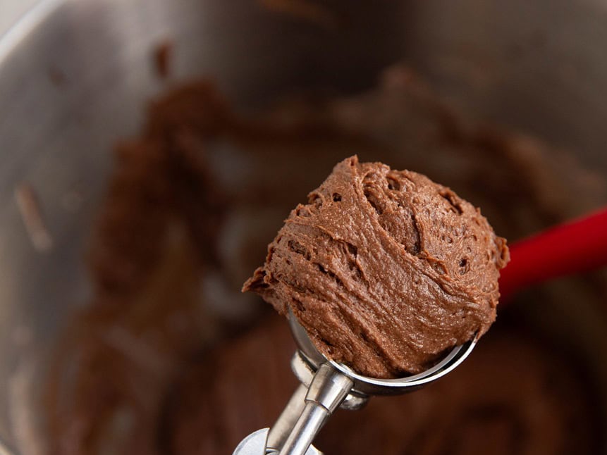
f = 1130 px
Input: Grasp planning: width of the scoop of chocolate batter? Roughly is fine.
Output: 0.05 metres
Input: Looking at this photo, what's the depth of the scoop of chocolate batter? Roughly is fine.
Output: 0.23 metres
